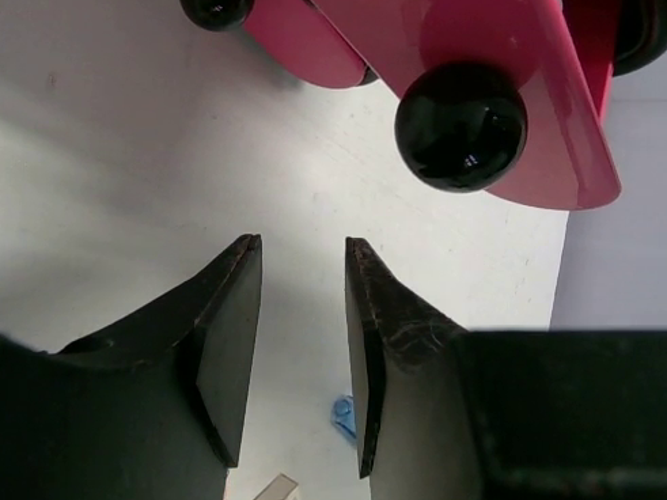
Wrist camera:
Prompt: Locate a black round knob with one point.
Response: (461, 124)

